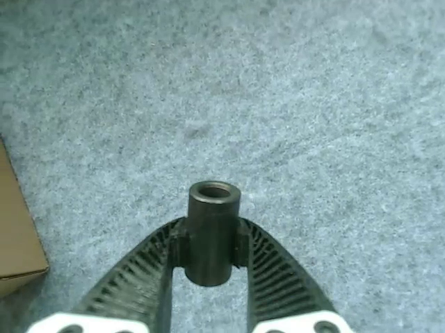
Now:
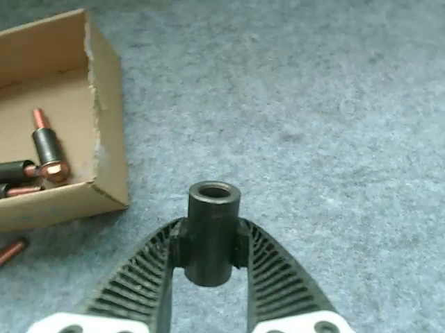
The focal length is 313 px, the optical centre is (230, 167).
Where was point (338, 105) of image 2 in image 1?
[238, 77]
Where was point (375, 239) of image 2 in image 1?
[309, 219]
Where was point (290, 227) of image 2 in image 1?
hidden
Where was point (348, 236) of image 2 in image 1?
[282, 225]
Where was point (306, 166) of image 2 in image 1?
[220, 161]
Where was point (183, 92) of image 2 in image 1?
[69, 115]
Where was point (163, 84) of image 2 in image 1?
[44, 111]
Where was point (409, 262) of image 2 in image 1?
[348, 232]
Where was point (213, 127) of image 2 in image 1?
[112, 147]
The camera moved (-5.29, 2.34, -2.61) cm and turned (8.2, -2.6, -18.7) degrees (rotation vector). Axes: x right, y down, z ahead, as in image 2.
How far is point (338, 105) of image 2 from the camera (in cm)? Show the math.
In image 1: (238, 77)
Lens distortion: small
Without the rotation = (238, 77) rotated by (-8.2, 2.6, 18.7) degrees = (272, 132)
Parallax in x = 272 - 338 = -66 px
Pixels from centre = 272 - 230 = 42 px
Depth = (focal length · move right - pixels from centre · move ahead) / parallax = (313 · (-5.29) - 42 · (-2.61)) / (-66) = (-1655.77 - (-109.62)) / (-66) = -1546.15 / (-66) = 23.4 cm
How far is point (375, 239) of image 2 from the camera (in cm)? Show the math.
In image 1: (309, 219)
Lens distortion: small
Without the rotation = (309, 219) rotated by (-8.2, 2.6, 18.7) degrees = (298, 293)
Parallax in x = 298 - 375 = -77 px
Pixels from centre = 298 - 230 = 68 px
Depth = (focal length · move right - pixels from centre · move ahead) / parallax = (313 · (-5.29) - 68 · (-2.61)) / (-77) = (-1655.77 - (-177.48)) / (-77) = -1478.29 / (-77) = 19.2 cm
